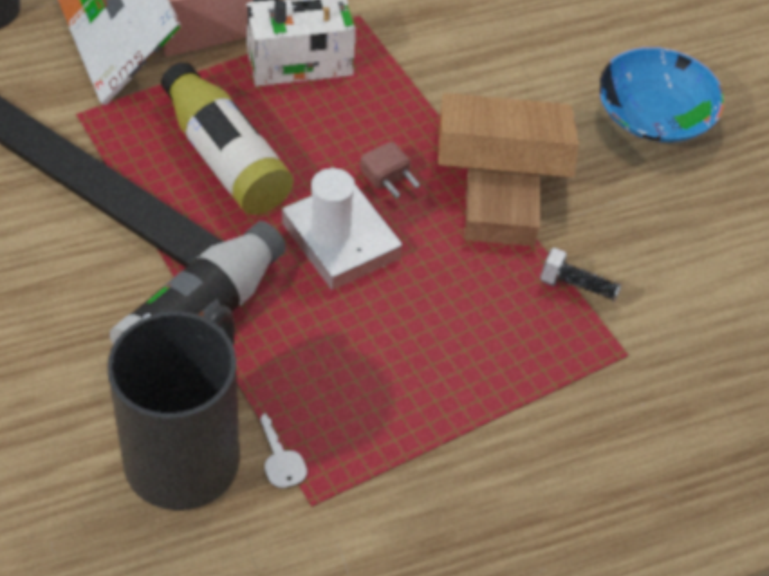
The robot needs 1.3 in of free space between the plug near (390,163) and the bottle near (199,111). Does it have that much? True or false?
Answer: true
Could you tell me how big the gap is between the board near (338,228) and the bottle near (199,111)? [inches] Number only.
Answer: 0.6
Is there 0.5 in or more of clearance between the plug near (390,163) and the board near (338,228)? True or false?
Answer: true
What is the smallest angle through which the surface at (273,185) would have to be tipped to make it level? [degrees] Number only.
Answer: 90
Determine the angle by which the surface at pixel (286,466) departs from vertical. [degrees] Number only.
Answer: 89
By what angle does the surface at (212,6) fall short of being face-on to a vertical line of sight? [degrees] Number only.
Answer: 90
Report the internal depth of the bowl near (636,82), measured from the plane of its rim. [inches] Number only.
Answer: 1.0
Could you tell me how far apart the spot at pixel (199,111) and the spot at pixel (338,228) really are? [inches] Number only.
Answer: 6.0
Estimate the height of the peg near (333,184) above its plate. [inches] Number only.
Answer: 2.1
